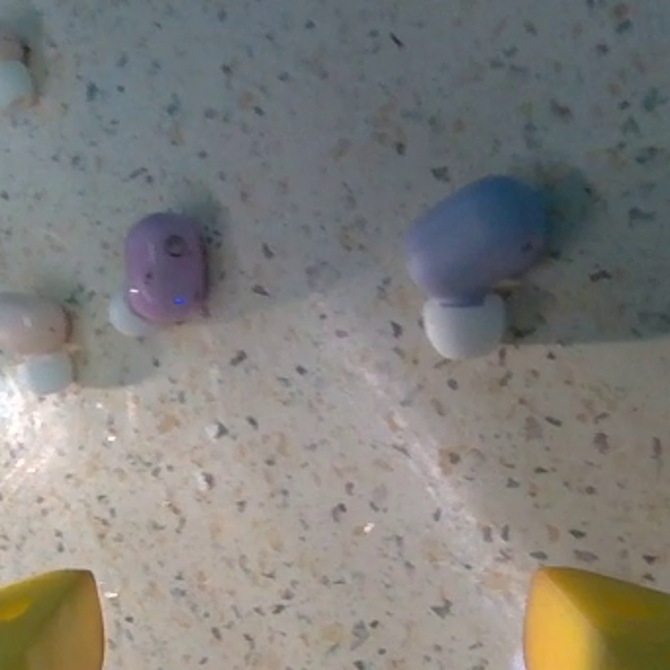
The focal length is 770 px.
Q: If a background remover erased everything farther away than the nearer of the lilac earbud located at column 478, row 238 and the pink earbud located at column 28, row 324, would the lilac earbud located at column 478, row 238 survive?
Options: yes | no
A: yes
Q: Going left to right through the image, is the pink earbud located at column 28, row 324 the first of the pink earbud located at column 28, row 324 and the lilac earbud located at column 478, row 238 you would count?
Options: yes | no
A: yes
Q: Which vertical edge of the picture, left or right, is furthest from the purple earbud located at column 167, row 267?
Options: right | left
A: right
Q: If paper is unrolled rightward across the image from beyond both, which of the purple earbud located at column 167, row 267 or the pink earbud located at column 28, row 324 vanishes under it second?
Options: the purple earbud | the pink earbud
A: the purple earbud
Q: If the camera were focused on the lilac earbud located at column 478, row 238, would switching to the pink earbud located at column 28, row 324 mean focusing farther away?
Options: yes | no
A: yes
